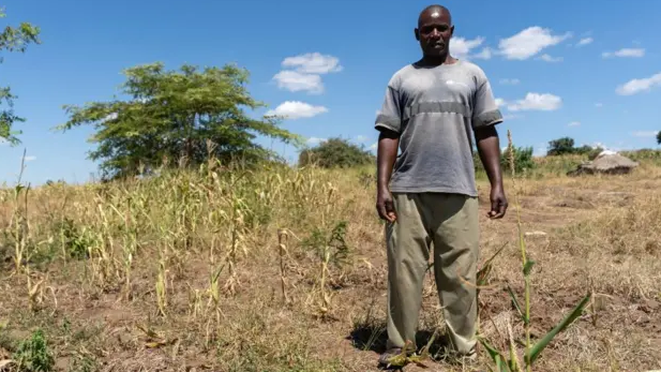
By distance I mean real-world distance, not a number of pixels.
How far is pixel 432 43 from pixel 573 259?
9.67 feet

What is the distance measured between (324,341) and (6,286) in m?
2.92

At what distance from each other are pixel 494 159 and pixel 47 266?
4.38 meters

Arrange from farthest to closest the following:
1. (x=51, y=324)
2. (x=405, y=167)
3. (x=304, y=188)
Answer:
(x=304, y=188) → (x=51, y=324) → (x=405, y=167)

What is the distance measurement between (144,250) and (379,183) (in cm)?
331

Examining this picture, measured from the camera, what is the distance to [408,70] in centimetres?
287

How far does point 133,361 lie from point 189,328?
1.48 feet

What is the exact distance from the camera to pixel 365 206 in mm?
7140

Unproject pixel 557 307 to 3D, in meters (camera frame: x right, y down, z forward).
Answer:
(1.56, 0.83, 3.72)

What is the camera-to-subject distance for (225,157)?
50.6ft

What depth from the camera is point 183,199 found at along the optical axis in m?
5.72

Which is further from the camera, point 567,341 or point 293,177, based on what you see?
point 293,177

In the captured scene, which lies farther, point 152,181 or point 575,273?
point 152,181

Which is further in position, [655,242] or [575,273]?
[655,242]

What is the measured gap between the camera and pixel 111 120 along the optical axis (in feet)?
51.3

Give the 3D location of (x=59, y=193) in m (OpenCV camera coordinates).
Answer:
(-4.79, 0.13, 9.57)

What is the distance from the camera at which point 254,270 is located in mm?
4620

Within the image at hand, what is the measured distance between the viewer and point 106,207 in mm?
6176

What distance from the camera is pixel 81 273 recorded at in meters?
4.66

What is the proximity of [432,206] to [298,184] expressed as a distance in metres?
3.67

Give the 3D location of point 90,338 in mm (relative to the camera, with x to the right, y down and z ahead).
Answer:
(-1429, 906, 3226)

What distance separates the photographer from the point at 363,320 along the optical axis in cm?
349

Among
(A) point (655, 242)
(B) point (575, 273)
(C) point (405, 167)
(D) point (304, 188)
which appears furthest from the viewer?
(D) point (304, 188)
